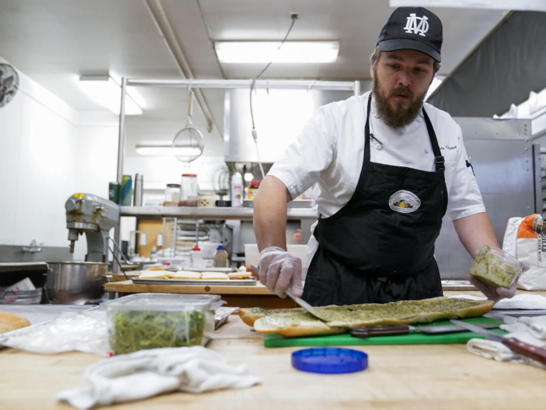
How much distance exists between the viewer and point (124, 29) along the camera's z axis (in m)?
4.81

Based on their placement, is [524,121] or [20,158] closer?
[524,121]

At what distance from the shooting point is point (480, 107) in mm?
4471

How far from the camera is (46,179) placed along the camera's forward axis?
665 centimetres

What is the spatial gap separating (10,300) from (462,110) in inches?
197

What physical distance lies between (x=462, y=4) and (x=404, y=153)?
837 mm

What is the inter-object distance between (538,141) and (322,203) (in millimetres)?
4519

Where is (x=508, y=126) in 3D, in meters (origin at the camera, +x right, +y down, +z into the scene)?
(1.81, -0.61, 3.29)

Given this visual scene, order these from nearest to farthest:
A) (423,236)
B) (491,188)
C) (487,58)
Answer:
(423,236)
(491,188)
(487,58)

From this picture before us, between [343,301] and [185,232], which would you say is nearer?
[343,301]

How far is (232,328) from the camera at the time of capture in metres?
1.20

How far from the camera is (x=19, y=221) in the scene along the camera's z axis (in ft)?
19.7

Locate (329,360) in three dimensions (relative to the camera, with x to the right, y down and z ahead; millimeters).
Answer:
(102, 281, 785)

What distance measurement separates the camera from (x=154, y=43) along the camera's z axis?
508 centimetres

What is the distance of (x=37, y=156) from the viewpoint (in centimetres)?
638

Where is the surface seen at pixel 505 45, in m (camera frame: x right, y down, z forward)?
(2.16, -1.48, 3.98)

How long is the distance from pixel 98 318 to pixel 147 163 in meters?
10.1

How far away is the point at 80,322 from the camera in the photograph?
1.04 metres

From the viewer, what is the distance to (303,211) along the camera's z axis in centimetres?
303

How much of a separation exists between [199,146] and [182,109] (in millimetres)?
3472

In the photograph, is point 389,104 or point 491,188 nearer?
point 389,104

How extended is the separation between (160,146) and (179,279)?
7497 millimetres

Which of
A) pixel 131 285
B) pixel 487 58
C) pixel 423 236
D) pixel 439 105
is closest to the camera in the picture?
pixel 423 236
